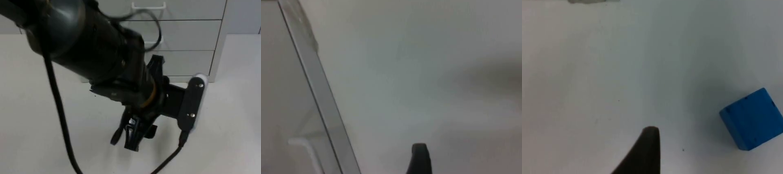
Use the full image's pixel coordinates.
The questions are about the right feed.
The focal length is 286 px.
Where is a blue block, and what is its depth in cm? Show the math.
Position in the image: (754, 119)
Endpoints: (729, 133), (777, 107)
Span in the image = √((777 - 729)² + (133 - 107)²) = 55 px
Actual span ≈ 6.2 cm
Depth = focal length · actual span / span in the image = 286 · 6.2 / 55 = 32.2 cm
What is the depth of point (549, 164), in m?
0.346
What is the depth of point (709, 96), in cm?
35.8
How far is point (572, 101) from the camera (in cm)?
36.5
